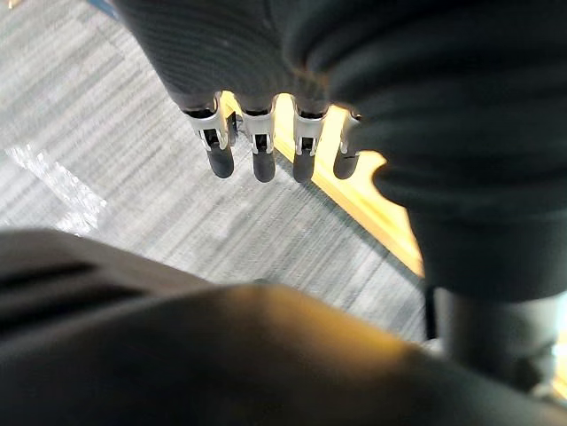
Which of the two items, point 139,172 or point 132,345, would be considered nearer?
point 132,345

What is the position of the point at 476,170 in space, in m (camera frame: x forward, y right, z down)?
(0.063, 0.044, -0.012)

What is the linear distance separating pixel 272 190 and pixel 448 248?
1.680 feet

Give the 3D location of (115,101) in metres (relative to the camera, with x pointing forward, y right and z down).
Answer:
(0.574, -0.374, -0.257)

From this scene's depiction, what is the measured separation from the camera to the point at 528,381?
9.1 centimetres

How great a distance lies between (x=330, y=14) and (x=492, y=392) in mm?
102

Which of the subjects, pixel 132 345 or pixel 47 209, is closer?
pixel 132 345

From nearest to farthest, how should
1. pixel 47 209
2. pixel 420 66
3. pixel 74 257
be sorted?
1. pixel 420 66
2. pixel 74 257
3. pixel 47 209

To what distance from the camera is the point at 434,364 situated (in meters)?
0.079

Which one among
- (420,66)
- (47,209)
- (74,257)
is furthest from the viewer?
(47,209)

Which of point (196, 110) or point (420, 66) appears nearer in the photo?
point (420, 66)

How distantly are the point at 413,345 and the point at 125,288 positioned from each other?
0.099m

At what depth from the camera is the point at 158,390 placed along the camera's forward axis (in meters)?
0.063

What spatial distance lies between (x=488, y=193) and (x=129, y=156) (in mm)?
638

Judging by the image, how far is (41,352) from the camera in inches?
2.72

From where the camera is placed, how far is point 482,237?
0.073m

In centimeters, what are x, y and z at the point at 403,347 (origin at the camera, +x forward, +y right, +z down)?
(8.5, 3.6, 4.0)

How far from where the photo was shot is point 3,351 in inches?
2.62

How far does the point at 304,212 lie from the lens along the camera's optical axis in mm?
581

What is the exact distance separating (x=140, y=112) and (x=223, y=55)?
0.612m

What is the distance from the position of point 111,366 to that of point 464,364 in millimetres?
117

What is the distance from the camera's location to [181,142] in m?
0.573

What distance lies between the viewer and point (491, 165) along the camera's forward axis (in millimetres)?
61
